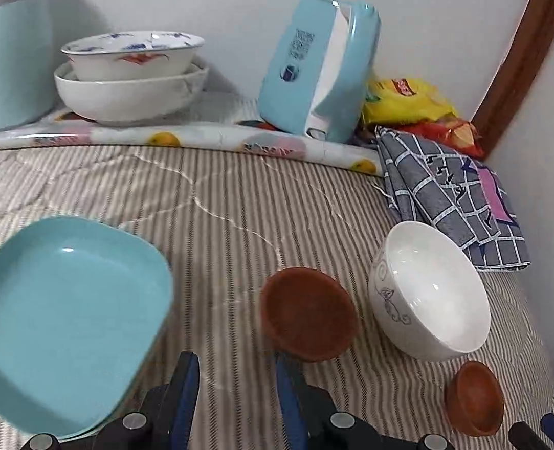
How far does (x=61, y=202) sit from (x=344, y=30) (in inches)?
13.59

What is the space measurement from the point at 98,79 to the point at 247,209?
0.722 feet

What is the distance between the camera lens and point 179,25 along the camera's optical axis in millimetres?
394

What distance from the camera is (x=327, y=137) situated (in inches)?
15.77

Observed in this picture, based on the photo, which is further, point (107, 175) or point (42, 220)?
point (107, 175)

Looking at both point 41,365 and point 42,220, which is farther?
point 42,220

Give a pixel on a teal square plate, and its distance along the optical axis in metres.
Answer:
[59, 325], 0.161 metres

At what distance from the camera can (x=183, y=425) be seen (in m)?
0.07

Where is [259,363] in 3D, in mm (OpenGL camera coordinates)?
(-11, -93, -198)

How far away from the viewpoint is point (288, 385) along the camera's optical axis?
91 mm

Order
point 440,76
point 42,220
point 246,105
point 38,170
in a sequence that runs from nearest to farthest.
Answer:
point 42,220, point 38,170, point 246,105, point 440,76

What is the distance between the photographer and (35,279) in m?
0.17

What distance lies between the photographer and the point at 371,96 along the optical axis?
0.45 metres

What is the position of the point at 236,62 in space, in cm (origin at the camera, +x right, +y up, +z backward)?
(-5.6, 26.7, -46.0)

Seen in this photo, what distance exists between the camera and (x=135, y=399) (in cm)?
15.4

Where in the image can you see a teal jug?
(2, 49)

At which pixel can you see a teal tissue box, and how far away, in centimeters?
(319, 70), 34.6 centimeters

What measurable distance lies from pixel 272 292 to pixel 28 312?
0.17 m

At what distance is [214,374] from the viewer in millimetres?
183

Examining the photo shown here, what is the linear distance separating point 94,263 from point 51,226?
46mm

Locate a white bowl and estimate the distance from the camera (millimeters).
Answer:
[429,290], 268 millimeters

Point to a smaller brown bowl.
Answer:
[475, 397]

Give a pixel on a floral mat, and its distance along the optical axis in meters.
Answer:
(161, 136), 0.319 meters
